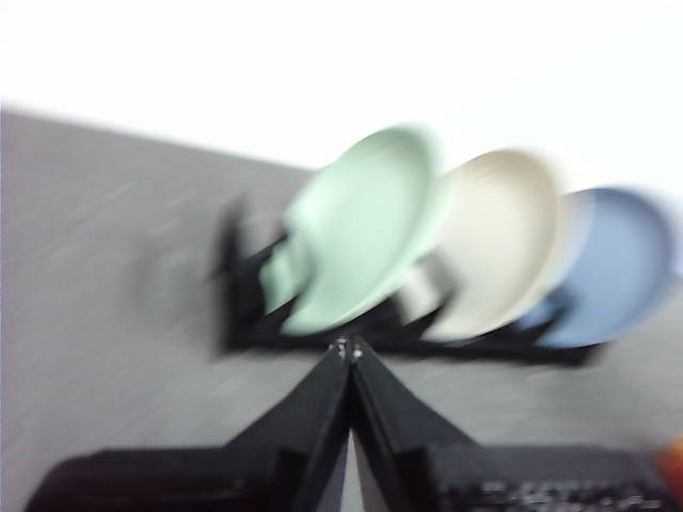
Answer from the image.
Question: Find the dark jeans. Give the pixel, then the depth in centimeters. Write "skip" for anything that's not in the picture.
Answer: skip

Question: In which direction and by how much should the end effector translate sideways to align with the green plate near [364, 229]? In centimeters, please. Digits only. Positive means left. Write "skip" for anything that's not in the picture.
Answer: -1.3

